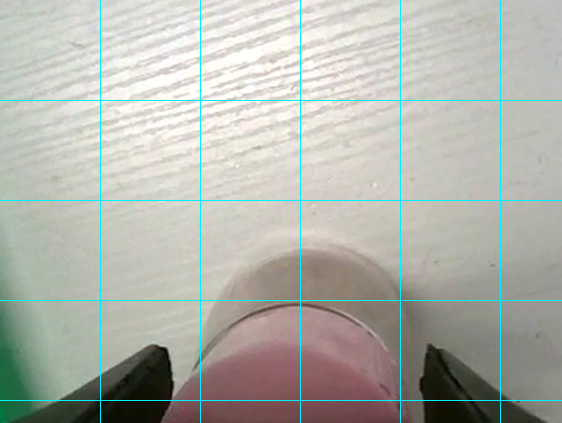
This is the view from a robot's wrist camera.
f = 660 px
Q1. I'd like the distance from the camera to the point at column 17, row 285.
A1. 8.8 in

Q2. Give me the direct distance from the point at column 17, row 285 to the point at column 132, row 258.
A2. 1.6 in

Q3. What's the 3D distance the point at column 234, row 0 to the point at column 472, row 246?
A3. 4.2 in

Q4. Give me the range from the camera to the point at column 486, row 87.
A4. 8.1 in

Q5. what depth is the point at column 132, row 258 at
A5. 8.6 in

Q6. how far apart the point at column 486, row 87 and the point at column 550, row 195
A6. 1.6 in

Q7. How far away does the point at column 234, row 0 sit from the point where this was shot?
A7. 8.4 in

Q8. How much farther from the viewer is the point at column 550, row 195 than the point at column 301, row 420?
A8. 3.8 in

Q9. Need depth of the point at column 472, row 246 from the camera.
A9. 8.2 in

